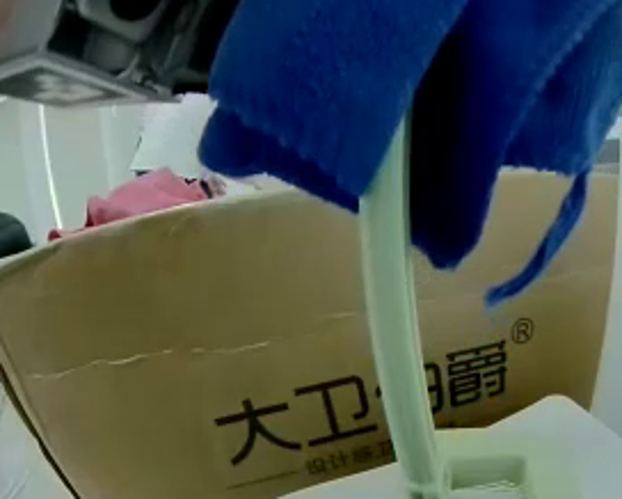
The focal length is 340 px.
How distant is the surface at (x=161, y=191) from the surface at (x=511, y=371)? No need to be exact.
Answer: 50 centimeters
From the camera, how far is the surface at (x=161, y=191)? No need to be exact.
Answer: 47 centimeters
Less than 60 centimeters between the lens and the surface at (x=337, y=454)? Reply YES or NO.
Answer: YES
